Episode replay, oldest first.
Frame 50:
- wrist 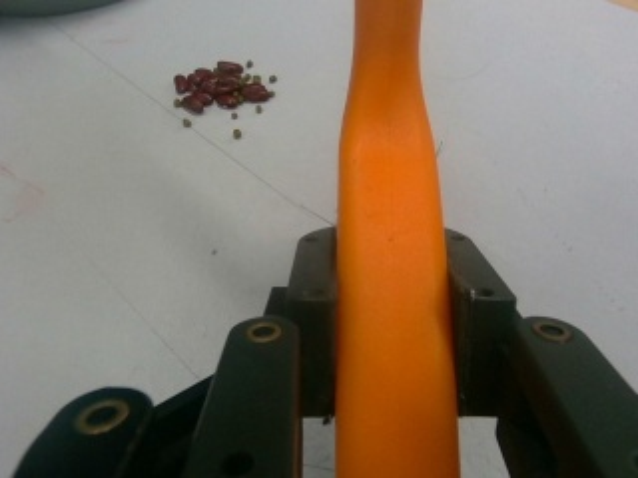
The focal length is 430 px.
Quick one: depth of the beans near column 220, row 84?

28.0 cm

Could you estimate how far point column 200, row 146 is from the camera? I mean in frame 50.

25.9 cm

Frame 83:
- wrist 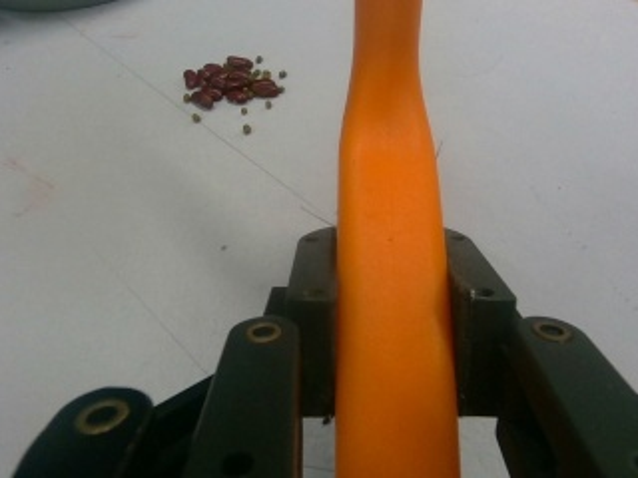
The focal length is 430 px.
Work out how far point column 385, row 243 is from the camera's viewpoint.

8.8 cm

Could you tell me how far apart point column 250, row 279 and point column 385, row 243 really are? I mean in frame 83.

13.0 cm

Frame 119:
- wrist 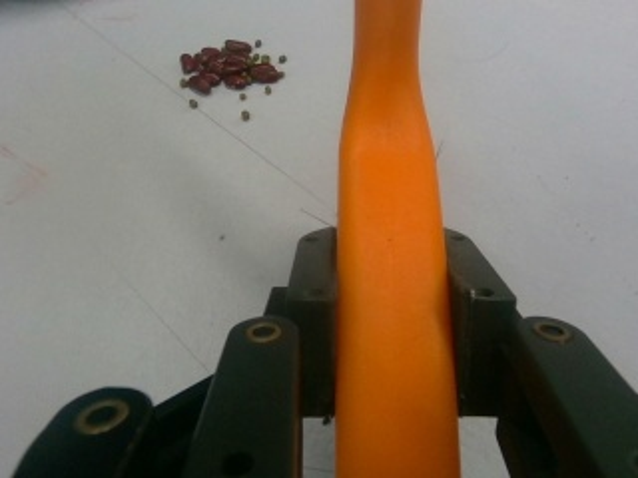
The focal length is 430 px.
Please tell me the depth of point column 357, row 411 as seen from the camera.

7.5 cm

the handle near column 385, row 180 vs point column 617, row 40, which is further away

Point column 617, row 40

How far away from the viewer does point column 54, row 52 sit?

29.1 cm

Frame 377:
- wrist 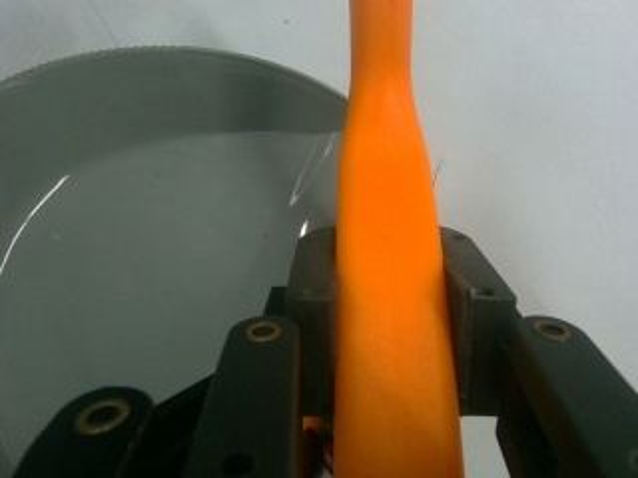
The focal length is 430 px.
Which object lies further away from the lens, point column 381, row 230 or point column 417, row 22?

Point column 417, row 22

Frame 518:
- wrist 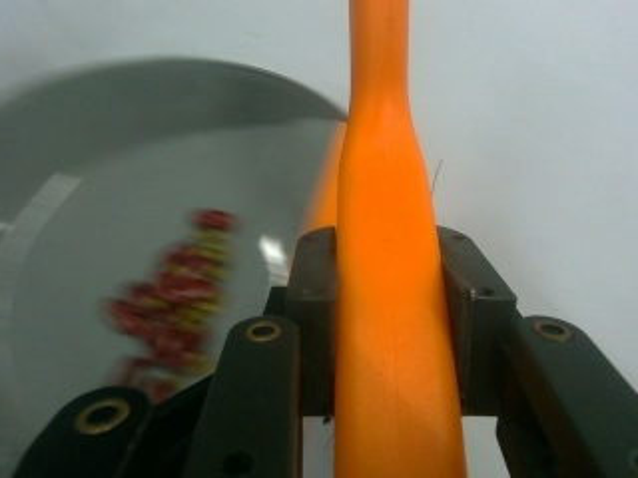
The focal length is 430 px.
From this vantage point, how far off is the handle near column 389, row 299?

8.3 cm

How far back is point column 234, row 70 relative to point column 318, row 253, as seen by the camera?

10.8 cm

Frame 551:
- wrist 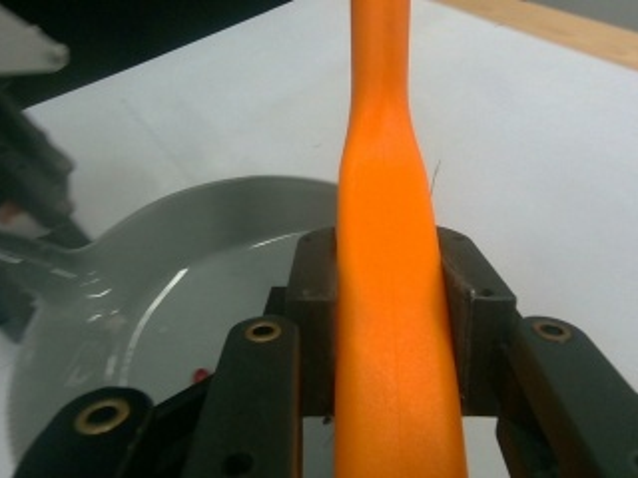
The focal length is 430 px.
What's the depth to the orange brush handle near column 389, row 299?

8.3 cm

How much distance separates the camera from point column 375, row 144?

11.3 cm

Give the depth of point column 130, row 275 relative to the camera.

23.5 cm

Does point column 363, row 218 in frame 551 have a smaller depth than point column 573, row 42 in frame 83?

Yep

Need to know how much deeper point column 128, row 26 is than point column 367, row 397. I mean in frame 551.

36.3 cm

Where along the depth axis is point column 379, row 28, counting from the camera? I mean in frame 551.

11.1 cm

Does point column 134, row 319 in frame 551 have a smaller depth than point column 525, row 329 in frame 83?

Nope

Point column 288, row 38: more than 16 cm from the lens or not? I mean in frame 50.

Yep

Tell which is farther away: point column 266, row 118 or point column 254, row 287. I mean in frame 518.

Point column 266, row 118

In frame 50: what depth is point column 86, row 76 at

29.9 cm

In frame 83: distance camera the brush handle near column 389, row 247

8.7 cm

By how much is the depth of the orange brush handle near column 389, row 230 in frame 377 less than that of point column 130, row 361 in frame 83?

9.9 cm

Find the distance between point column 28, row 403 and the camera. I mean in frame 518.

14.9 cm

